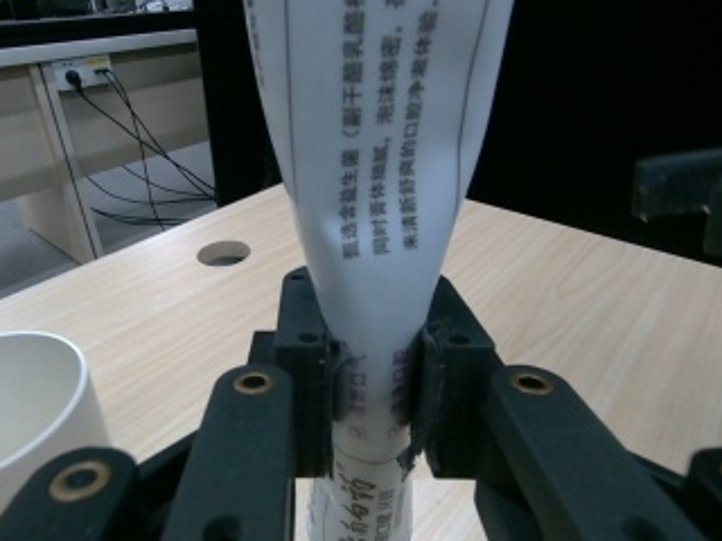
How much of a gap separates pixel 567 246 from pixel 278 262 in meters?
0.27

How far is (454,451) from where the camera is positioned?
8.2 cm

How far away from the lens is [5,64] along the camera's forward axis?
1183 millimetres

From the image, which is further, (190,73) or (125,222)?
(125,222)

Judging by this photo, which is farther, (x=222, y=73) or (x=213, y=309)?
(x=222, y=73)

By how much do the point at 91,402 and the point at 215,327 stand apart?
17.8 centimetres

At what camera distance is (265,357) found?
0.271 ft

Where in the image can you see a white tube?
[375, 170]

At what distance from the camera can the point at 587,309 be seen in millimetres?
382

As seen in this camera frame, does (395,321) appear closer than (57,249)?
Yes

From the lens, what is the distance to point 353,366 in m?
0.08

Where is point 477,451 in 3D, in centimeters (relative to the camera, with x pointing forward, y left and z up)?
(8.2, -1.9, -3.0)

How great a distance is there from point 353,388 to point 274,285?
1.066ft

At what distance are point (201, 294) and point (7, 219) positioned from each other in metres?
2.06

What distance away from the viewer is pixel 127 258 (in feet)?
1.44

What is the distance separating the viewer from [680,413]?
0.30 meters

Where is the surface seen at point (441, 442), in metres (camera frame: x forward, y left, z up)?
(0.081, -0.013, -0.028)

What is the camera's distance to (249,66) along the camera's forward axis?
133.7 centimetres
